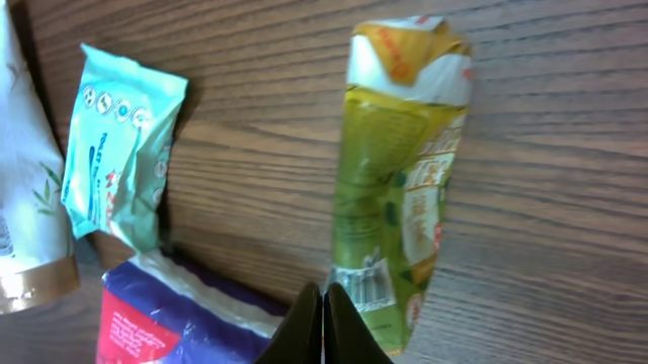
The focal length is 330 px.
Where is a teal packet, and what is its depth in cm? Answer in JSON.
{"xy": [132, 95], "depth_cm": 19.0}
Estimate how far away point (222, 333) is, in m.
0.179
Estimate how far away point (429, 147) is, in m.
0.126
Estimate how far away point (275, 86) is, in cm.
18.6
